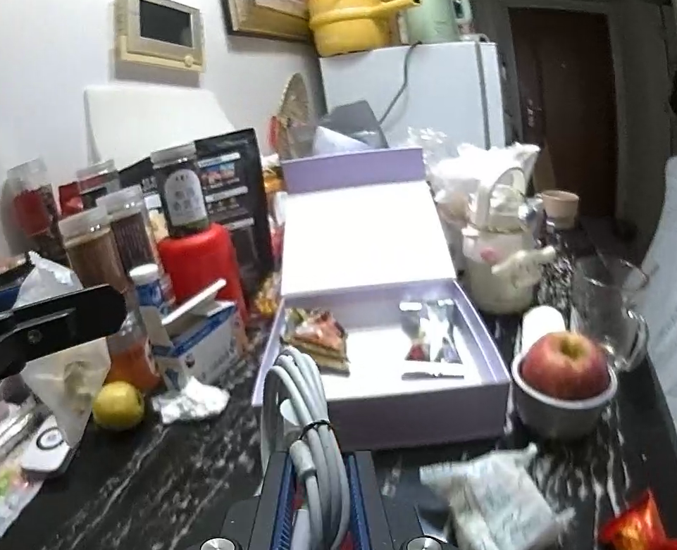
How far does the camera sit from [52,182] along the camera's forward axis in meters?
0.537

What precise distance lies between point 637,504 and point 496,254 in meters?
0.342

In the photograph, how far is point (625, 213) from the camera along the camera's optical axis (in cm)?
326.0

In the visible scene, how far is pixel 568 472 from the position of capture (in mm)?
297

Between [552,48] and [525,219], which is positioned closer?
[525,219]

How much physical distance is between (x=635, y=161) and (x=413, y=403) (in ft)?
12.320

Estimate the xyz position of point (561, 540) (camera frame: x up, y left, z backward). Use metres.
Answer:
(-0.181, -0.164, -0.237)

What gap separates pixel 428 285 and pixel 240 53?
2.616 feet

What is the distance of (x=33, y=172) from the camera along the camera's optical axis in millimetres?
460

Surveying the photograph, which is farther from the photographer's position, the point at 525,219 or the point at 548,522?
the point at 525,219

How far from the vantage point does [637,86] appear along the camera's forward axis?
2.659m

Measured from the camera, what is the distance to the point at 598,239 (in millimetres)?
3054

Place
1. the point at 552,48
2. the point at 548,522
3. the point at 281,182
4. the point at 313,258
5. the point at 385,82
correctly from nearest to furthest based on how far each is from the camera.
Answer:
the point at 548,522, the point at 313,258, the point at 281,182, the point at 385,82, the point at 552,48

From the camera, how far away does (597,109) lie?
315.3cm

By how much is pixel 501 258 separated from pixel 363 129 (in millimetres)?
419

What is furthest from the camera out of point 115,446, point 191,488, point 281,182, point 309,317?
point 281,182

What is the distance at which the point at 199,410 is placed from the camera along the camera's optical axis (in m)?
0.419

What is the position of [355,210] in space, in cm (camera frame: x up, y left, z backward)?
(9.7, -2.6, -65.0)

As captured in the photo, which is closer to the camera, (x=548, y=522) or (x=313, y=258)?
(x=548, y=522)

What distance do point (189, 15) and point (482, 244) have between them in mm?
738

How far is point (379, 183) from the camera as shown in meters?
0.690

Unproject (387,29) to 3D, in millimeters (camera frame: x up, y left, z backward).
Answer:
(736, -148, -1141)

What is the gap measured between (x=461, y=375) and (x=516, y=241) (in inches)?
7.49
